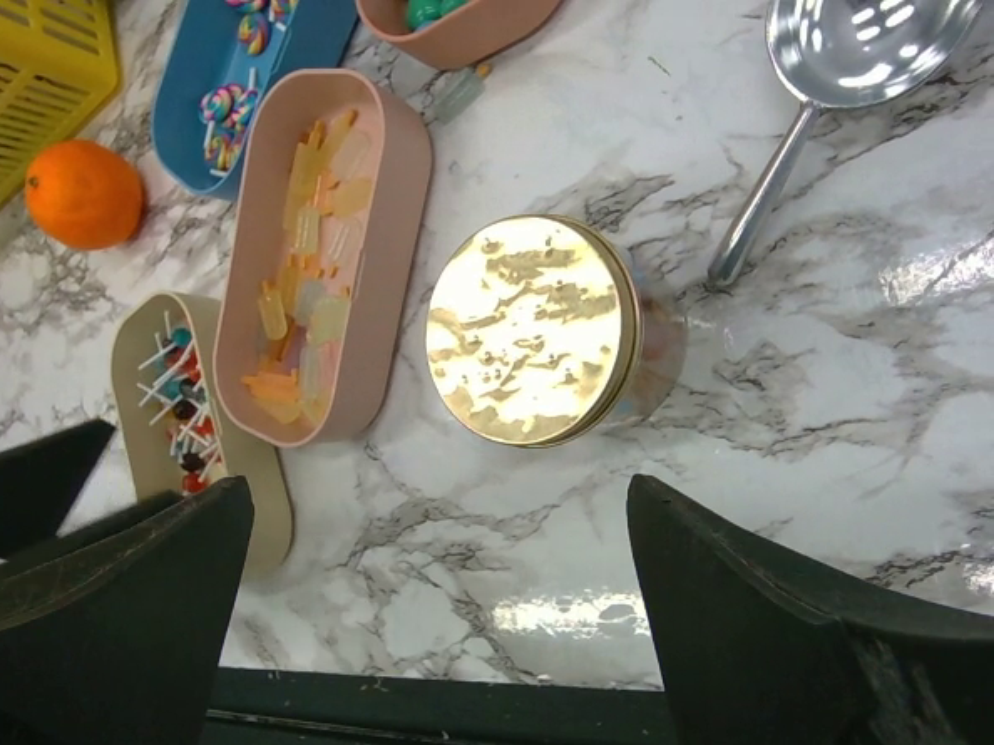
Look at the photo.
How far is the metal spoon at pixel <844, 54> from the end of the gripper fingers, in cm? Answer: 19.7 centimetres
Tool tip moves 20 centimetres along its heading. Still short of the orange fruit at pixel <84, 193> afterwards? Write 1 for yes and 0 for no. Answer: 1
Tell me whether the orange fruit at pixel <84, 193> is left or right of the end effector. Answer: left
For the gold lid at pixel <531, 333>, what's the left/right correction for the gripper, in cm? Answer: right: 3.1 centimetres
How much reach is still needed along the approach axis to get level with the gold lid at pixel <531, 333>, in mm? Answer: 88 millimetres
